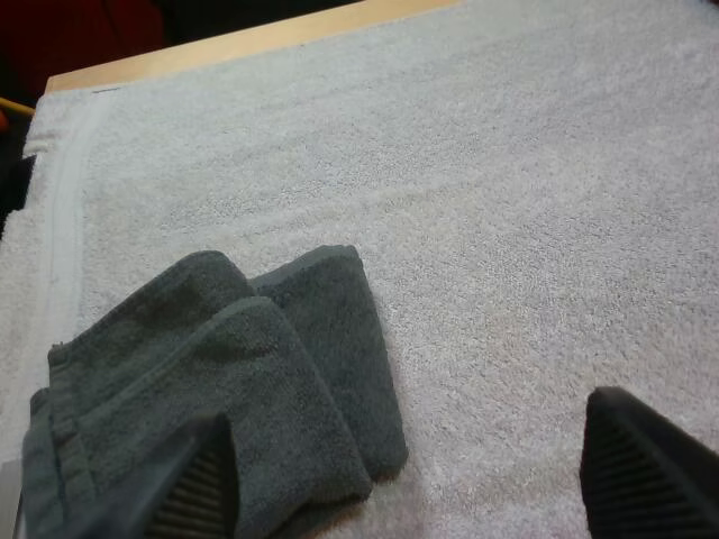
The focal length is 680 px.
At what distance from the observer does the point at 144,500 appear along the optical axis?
7.8cm

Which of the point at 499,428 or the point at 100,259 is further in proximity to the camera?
the point at 100,259

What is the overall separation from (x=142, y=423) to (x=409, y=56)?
1.035ft

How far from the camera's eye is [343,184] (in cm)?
40.1

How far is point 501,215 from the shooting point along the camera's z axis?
0.362 metres

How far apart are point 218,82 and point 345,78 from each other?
3.78 inches

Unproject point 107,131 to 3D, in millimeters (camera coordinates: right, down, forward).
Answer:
(-185, -104, 481)

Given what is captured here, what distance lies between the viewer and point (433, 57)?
47.4cm

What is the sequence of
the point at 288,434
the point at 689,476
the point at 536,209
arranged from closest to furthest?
the point at 689,476 < the point at 288,434 < the point at 536,209

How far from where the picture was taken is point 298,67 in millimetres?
494

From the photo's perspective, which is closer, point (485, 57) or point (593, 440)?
point (593, 440)

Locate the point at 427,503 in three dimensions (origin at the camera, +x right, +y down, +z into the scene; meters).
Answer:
(0.021, 0.085, 0.262)

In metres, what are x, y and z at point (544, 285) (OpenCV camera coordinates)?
(0.081, 0.002, 0.325)

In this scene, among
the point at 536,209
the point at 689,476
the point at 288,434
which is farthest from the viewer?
the point at 536,209

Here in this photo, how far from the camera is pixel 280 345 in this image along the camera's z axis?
28.4 cm

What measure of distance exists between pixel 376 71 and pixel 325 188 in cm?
12.1

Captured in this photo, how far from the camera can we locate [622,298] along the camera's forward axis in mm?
313

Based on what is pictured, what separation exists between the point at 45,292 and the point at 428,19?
324 mm

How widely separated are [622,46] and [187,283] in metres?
0.319

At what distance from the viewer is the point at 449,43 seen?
0.482m

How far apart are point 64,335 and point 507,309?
225 millimetres

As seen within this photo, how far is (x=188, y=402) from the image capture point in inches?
11.11

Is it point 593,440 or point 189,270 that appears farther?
point 189,270
